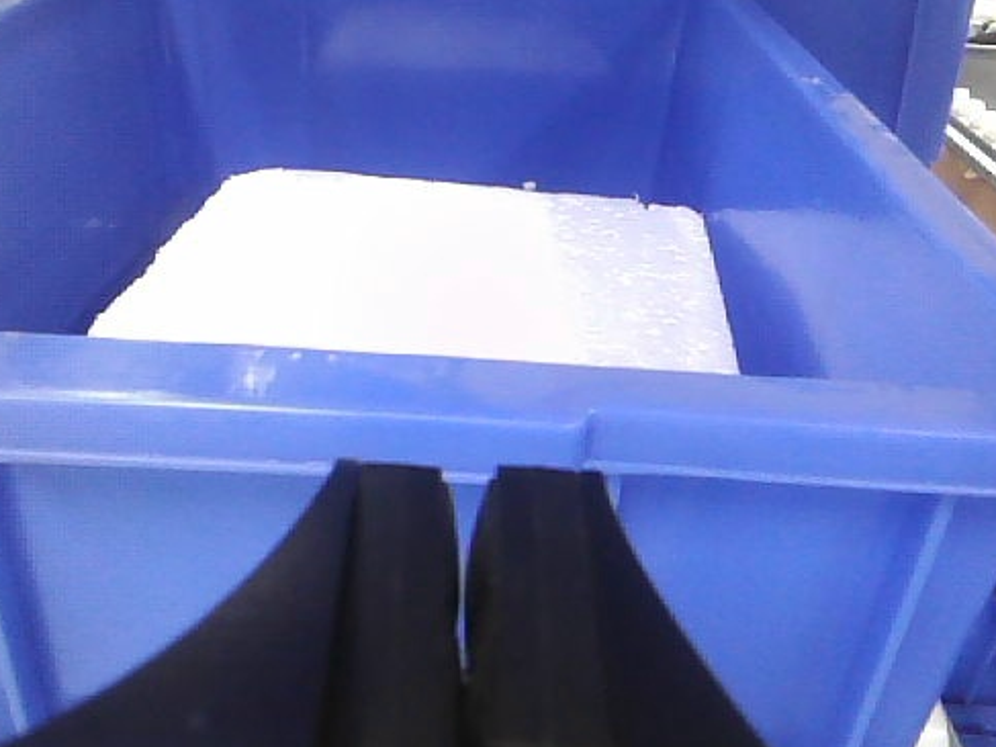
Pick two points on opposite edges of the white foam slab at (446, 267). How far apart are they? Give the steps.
Physical size ≈ 24.7 cm
Endpoints: (158, 252), (718, 283)
Size in pixels = √((718 - 158)² + (283 - 252)²) = 561 px
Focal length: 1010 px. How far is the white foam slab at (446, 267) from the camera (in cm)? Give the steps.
Distance = focal length · physical size / size in pixels = 1010 · 24.7 / 561 = 44.5 cm
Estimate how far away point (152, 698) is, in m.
0.075
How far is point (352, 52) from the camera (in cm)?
62.6
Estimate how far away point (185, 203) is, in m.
0.634
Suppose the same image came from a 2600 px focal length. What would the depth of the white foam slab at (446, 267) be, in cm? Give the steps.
Distance = focal length · physical size / size in pixels = 2600 · 24.7 / 561 = 114.5 cm
